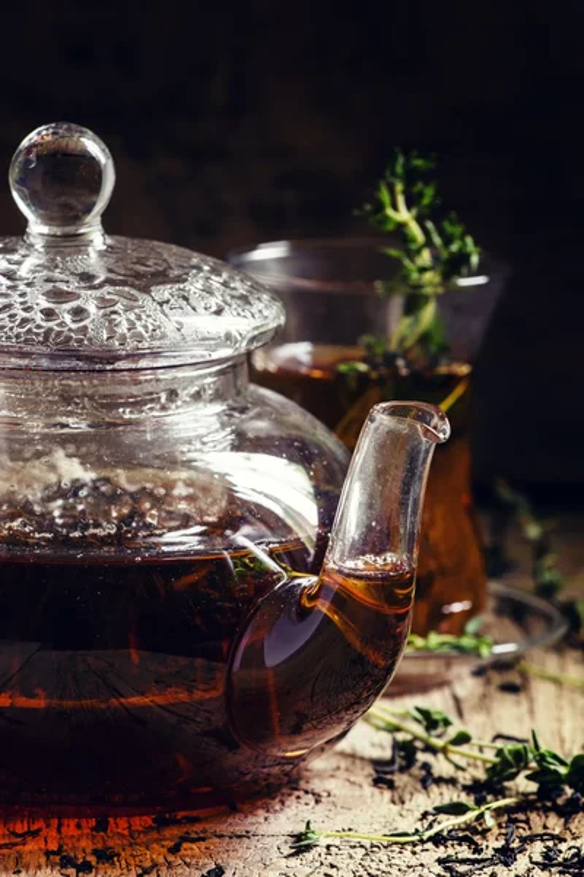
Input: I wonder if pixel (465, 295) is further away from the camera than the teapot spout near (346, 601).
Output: yes
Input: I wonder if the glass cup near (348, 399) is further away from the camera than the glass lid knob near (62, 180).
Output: yes
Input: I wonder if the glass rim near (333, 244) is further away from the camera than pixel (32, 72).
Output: no
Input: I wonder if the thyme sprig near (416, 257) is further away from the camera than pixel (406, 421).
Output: yes
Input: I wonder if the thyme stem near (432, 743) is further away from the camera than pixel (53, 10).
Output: no
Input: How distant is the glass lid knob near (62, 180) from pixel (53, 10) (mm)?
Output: Around 228 mm.
